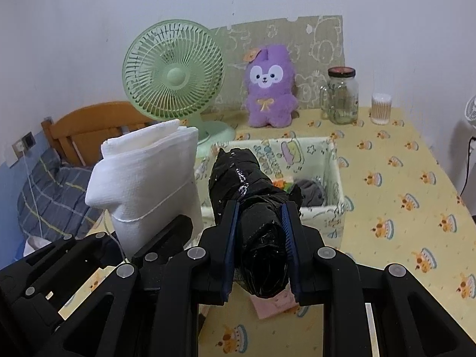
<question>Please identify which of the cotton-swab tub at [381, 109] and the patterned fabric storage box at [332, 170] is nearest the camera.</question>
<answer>Closer: the patterned fabric storage box</answer>
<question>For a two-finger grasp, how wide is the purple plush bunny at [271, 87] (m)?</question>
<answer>That'd be about 0.130 meters.</answer>
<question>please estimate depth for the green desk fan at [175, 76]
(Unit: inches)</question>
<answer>I'd say 15.9 inches.</answer>
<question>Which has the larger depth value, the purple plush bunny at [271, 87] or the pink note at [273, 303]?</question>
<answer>The farther one is the purple plush bunny.</answer>
